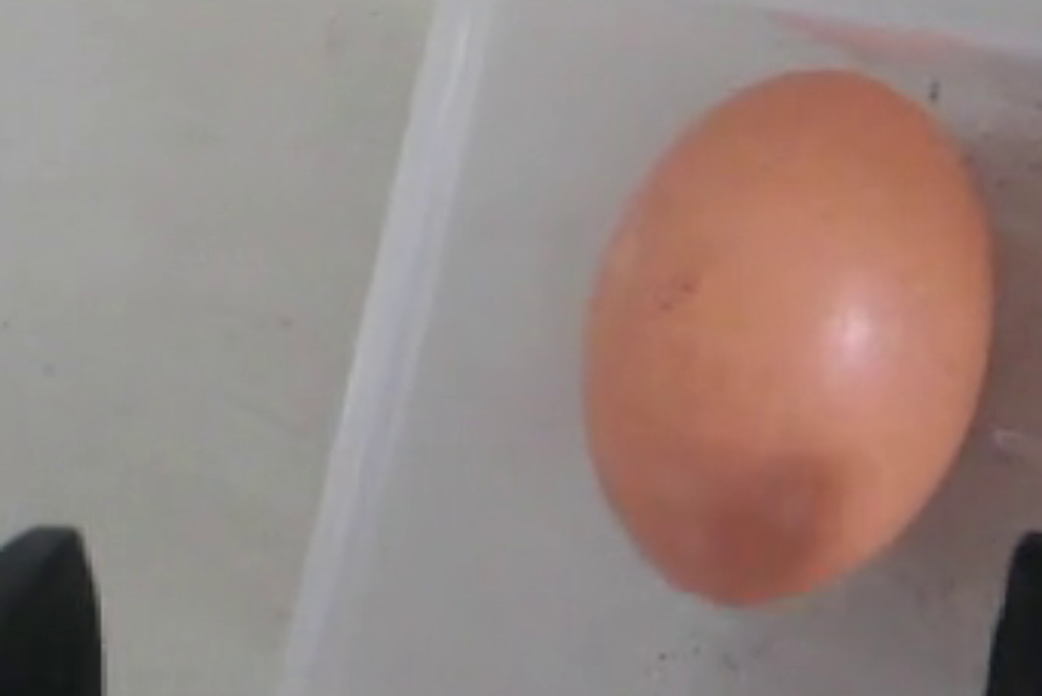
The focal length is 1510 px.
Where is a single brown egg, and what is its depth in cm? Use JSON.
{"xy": [789, 332], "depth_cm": 14.0}
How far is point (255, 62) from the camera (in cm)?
30.1
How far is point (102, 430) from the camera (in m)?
0.328
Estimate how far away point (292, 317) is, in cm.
28.2
